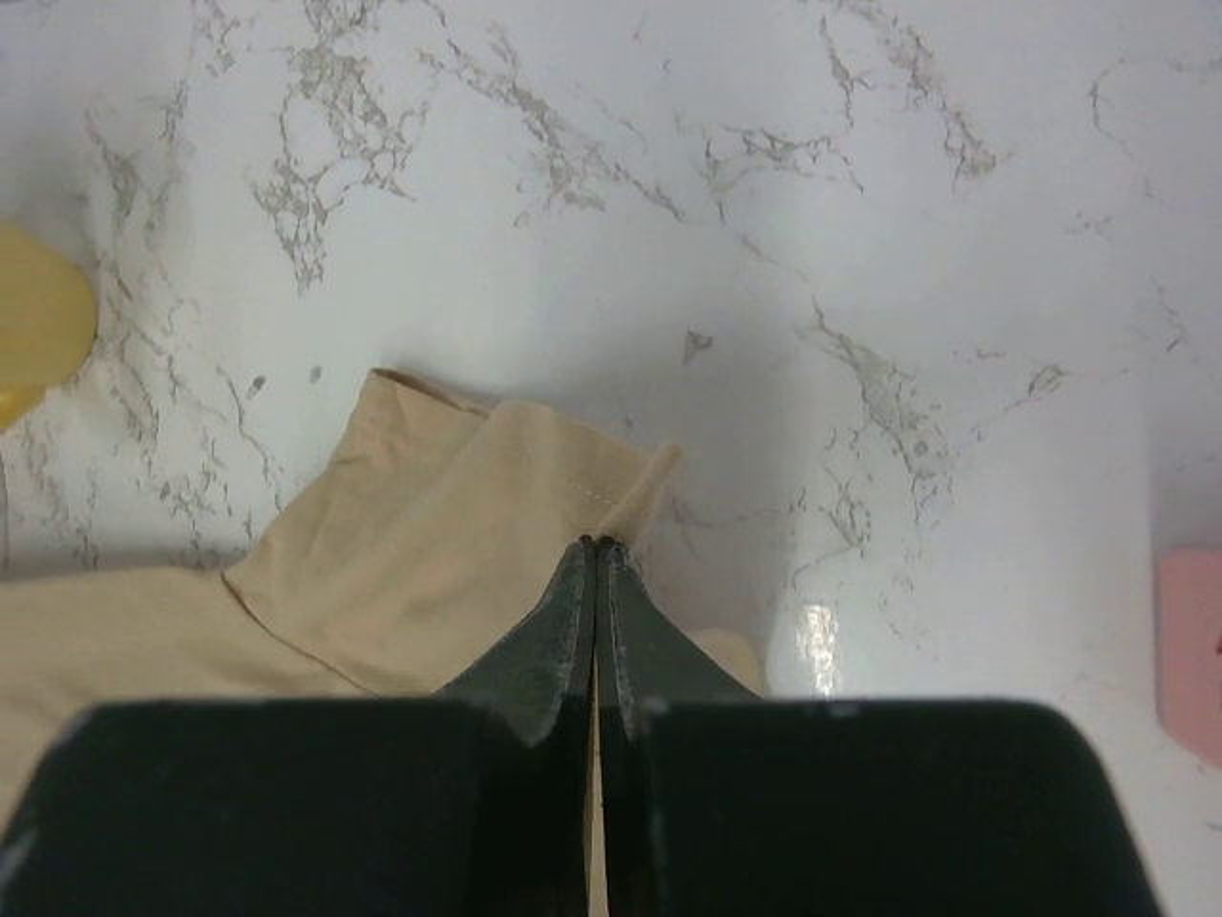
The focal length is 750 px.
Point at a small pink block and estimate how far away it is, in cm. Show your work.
Position in the image: (1190, 574)
Opposite edges: (1189, 551), (1189, 747)
Size in pixels = 747 − 551 = 196 px
Real size ≈ 5.6 cm
Depth = focal length × real size / size in pixels = 750 × 5.6 / 196 = 21.4 cm
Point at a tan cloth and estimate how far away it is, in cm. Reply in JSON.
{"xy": [447, 505], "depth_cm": 25.7}
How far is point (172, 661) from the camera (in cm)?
28.5
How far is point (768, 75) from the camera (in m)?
0.25
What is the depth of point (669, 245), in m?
0.26
